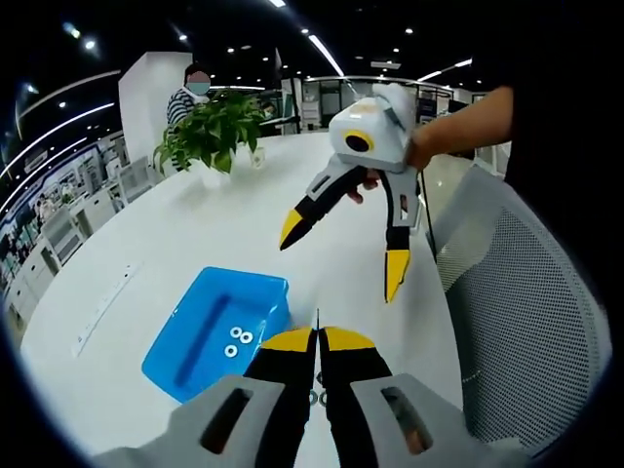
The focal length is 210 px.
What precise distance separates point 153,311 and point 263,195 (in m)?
0.410

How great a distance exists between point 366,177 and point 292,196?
329 millimetres

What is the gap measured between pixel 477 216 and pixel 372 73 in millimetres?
6416

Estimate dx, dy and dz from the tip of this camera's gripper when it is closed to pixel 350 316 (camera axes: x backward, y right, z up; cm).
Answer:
(-12.0, 3.8, -4.1)

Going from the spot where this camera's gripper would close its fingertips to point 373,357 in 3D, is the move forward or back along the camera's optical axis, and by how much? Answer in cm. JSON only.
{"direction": "back", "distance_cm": 4.4}

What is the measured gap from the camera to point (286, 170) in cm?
74.1

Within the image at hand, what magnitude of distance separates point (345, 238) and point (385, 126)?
24.0 centimetres

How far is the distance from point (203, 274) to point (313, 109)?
649.1 cm

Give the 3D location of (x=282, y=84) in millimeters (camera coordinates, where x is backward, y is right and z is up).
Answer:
(-1591, -331, 1462)

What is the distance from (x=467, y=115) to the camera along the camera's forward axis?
0.188 meters

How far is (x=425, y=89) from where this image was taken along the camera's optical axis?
416.5cm

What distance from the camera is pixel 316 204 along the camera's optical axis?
226 mm

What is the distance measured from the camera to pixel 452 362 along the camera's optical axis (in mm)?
160

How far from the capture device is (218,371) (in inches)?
6.77

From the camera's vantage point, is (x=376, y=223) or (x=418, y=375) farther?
(x=376, y=223)

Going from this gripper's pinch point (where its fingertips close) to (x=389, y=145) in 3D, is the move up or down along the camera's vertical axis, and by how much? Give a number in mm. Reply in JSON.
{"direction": "up", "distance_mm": 136}

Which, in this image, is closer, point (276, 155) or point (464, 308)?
point (464, 308)

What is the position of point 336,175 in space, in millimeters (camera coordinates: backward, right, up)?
(-221, 23, 66)

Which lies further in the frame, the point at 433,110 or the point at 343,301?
the point at 433,110

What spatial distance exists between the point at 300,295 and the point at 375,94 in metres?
0.259

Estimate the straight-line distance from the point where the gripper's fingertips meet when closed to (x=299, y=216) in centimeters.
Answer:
14.0

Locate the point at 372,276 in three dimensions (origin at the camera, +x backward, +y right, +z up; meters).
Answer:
(-0.287, 0.082, -0.060)

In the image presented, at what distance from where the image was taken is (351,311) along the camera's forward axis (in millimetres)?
242

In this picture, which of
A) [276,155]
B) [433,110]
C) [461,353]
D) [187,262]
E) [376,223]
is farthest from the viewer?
[433,110]

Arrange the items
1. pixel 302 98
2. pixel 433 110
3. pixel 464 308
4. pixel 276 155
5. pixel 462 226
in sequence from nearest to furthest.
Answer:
pixel 464 308 → pixel 462 226 → pixel 276 155 → pixel 433 110 → pixel 302 98

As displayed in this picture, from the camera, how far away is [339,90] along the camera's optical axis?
4.999m

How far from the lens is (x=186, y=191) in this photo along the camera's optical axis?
2.216 feet
